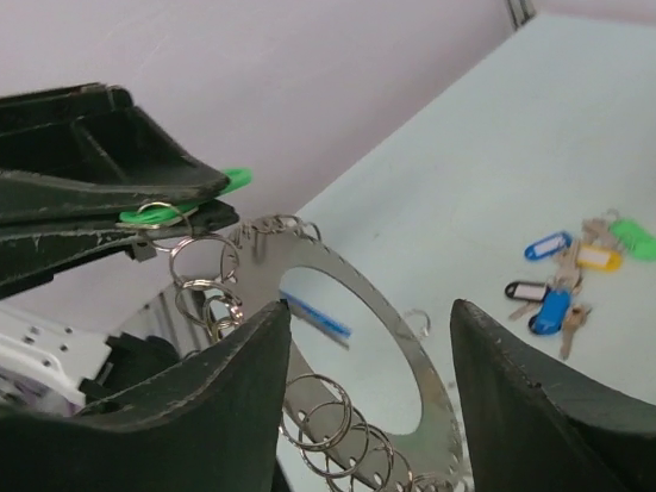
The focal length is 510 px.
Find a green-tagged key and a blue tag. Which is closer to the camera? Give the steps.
Green-tagged key: at (650, 249), depth ~ 46.4 cm
Blue tag: at (555, 243), depth ~ 51.9 cm
Compare the depths: 46.4 < 51.9
Closer to the camera: green-tagged key
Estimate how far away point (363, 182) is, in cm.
76.1
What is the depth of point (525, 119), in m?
0.679
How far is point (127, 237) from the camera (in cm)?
16.8
